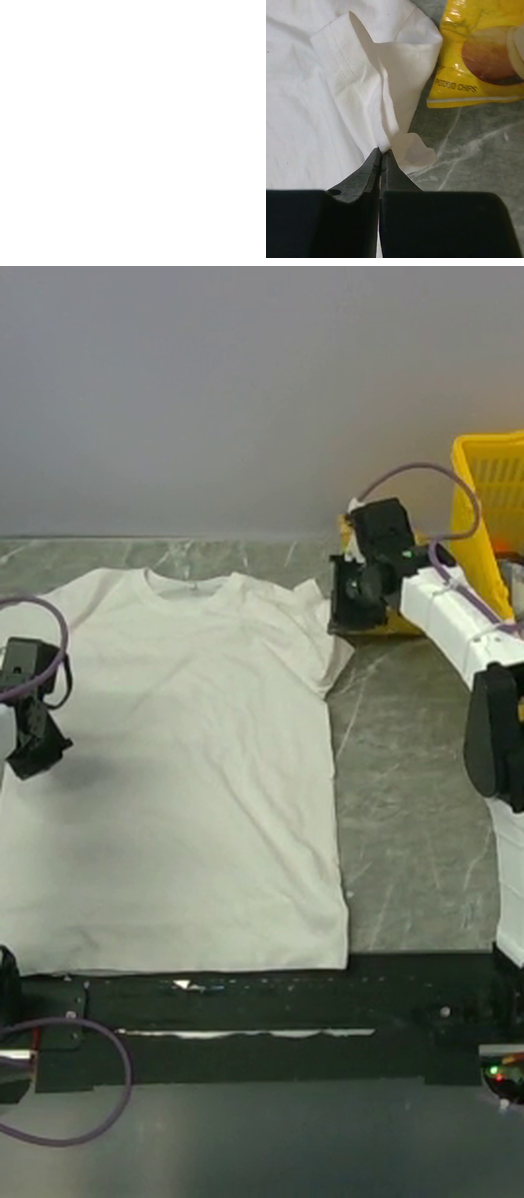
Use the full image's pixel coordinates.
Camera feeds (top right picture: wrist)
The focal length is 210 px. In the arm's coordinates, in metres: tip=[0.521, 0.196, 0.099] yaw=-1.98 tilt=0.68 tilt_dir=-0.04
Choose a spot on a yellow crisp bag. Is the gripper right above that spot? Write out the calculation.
Yellow crisp bag: at (493, 48)
Going straight down, the gripper lands at: (407, 127)
Error right in the picture ≈ 0.071 m
Error up in the picture ≈ 0.073 m
Picture right, in the arm's axes = (cos(yaw), sin(yaw)) = (cos(-1.98), sin(-1.98)) = (-0.398, -0.917)
Picture up, in the arm's axes = (-sin(yaw), cos(yaw)) = (0.917, -0.398)
Move = error right * picture right + error up * picture up = 0.071 * (-0.398, -0.917) + 0.073 * (0.917, -0.398) = (0.039, -0.094) m
Goal = tip + move = (0.521, 0.196) + (0.039, -0.094) = (0.560, 0.102) m
Length of the move = sqrt(0.039^2 + (-0.094)^2) = 0.102 m
Lined up (within 0.02 m)? 0.102 >= 0.02, so no
